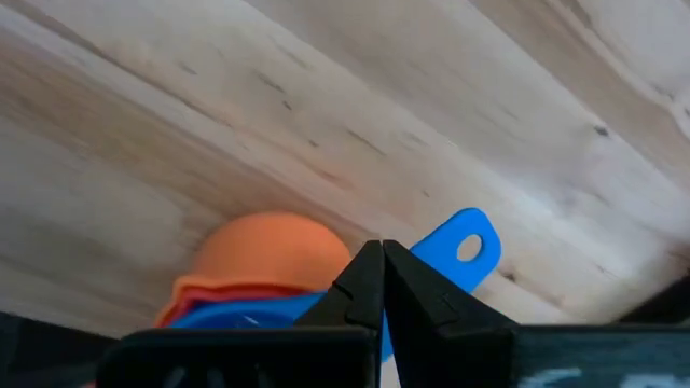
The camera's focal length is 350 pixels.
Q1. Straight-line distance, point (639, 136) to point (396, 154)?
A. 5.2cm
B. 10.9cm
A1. B. 10.9cm

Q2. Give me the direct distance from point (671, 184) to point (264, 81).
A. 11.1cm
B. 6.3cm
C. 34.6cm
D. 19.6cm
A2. D. 19.6cm

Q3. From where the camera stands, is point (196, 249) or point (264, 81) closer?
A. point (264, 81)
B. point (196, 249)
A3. A. point (264, 81)

